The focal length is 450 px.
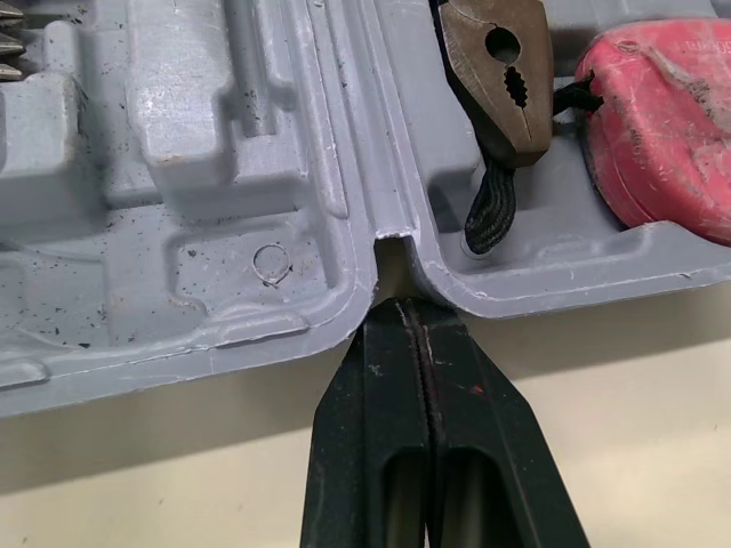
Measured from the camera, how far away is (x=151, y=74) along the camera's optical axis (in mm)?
90

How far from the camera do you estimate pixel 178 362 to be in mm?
73

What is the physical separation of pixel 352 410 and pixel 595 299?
0.166 feet

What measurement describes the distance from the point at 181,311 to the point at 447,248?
0.059 m

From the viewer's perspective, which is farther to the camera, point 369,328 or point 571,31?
point 571,31

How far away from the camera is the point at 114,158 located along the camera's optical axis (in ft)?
0.303

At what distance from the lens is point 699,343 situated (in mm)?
108

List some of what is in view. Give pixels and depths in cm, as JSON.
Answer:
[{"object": "pink tape measure", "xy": [661, 127], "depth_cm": 9.4}]

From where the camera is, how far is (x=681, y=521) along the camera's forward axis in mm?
97

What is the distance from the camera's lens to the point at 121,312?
8.9 centimetres

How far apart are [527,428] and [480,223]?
4.8cm

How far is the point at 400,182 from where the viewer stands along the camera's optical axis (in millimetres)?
85

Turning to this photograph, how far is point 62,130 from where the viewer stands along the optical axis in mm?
83

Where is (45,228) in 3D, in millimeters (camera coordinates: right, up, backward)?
(-65, 9, -89)

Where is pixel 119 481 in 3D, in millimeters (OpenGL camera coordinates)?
(-50, -41, -88)

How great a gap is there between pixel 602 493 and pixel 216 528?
8.2 centimetres
